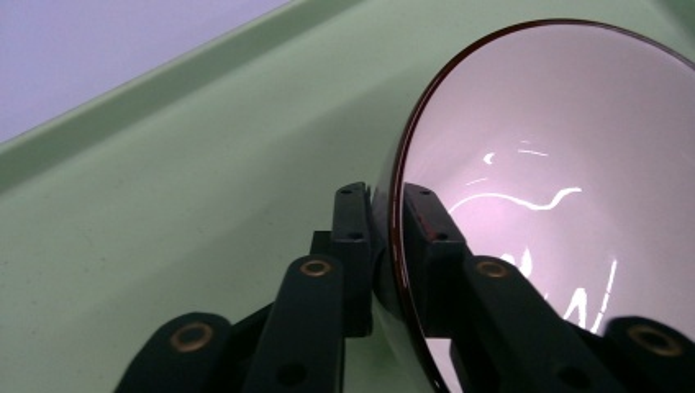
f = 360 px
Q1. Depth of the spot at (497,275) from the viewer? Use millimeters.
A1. 72 millimeters

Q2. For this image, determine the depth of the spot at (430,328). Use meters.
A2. 0.082 meters

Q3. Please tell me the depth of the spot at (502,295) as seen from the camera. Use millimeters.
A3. 66 millimeters

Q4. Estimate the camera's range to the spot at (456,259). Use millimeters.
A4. 79 millimeters

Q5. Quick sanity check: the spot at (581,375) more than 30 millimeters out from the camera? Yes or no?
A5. yes

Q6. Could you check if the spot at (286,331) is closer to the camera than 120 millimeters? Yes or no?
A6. yes

